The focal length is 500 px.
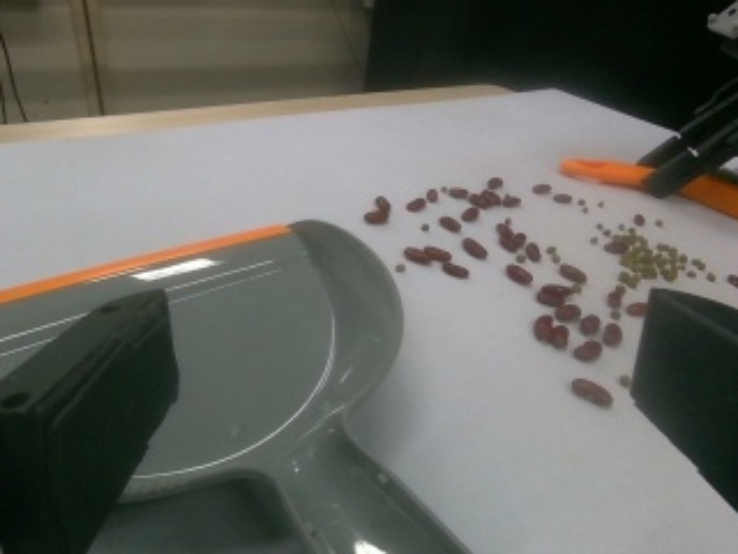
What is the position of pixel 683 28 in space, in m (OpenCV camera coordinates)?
(0.511, -0.403, 0.822)

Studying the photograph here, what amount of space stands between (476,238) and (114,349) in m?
0.264

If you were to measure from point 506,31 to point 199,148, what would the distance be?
1.092 meters

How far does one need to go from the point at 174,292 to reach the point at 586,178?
0.344 metres

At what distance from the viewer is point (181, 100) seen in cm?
145.5

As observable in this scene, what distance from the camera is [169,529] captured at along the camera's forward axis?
142 millimetres

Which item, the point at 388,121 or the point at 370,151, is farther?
the point at 388,121

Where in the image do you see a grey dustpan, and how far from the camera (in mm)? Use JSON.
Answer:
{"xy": [245, 347], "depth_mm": 204}

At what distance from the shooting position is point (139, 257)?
0.240 m

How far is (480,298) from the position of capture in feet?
0.848

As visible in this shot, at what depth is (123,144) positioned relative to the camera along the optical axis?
1.151ft

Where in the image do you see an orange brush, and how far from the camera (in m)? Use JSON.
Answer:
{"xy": [718, 192], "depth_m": 0.404}

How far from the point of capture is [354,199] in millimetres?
331

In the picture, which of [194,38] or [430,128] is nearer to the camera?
[430,128]

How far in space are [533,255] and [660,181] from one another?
17.7 cm

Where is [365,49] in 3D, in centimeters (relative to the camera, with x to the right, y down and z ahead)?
(-1.3, -79.8, 175.4)

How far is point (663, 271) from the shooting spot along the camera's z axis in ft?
1.010

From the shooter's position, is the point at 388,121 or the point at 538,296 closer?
the point at 538,296

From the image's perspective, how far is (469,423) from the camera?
0.627 ft
